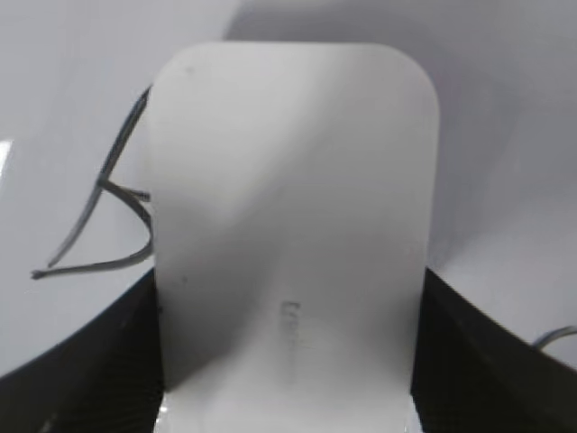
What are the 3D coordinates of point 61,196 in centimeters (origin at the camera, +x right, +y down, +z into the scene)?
(-8.1, -0.1, 15.8)

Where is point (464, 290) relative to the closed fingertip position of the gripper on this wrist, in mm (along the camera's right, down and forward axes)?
(62, 6, 33)

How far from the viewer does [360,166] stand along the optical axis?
95mm

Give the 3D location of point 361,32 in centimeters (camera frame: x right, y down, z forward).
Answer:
(2.2, -5.2, 13.9)

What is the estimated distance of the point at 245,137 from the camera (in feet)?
0.309

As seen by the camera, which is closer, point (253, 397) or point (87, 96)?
point (253, 397)

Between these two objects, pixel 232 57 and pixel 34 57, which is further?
pixel 34 57

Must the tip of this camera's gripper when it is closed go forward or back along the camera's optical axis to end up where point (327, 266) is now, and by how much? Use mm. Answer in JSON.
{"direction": "back", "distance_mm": 24}

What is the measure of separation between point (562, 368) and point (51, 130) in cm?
15.8

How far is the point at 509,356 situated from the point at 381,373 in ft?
0.108

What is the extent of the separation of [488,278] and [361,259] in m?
0.077

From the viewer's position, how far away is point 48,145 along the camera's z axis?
0.154 metres

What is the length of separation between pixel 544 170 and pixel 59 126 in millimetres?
161

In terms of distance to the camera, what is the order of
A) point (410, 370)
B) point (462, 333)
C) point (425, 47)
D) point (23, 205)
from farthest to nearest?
1. point (23, 205)
2. point (425, 47)
3. point (410, 370)
4. point (462, 333)

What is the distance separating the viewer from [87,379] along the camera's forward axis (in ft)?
0.228

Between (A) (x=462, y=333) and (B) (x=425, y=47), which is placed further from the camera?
(B) (x=425, y=47)

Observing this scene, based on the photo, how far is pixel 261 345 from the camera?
100mm

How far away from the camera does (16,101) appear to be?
151 mm

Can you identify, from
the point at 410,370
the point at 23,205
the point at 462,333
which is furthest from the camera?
the point at 23,205

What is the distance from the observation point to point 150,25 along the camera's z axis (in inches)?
5.68

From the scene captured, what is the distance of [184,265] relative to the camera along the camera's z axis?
9.8 cm

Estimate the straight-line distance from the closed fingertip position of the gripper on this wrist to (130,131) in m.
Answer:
0.077

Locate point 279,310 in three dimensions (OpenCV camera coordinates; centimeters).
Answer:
(-0.2, 2.5, 9.8)

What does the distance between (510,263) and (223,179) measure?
108mm

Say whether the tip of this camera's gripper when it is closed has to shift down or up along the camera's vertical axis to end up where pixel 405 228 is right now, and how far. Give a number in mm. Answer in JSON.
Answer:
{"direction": "up", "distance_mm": 19}

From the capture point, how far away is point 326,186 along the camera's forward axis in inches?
3.74

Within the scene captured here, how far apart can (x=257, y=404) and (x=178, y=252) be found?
0.130 ft
